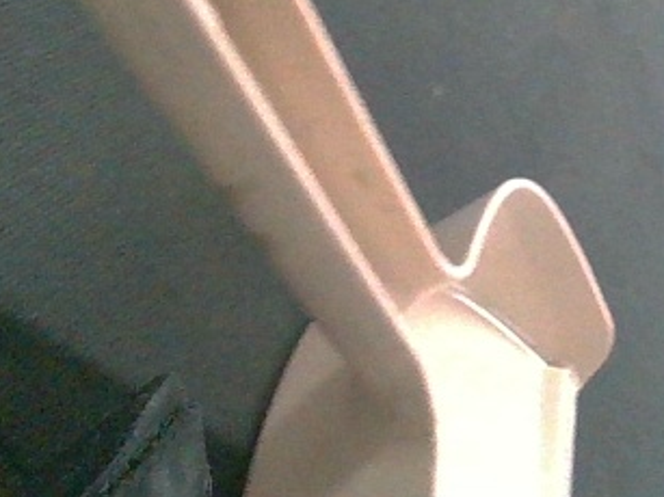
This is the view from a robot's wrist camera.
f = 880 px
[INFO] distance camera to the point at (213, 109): 12cm
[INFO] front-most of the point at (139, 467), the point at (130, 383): the point at (139, 467)
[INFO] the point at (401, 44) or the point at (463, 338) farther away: the point at (401, 44)
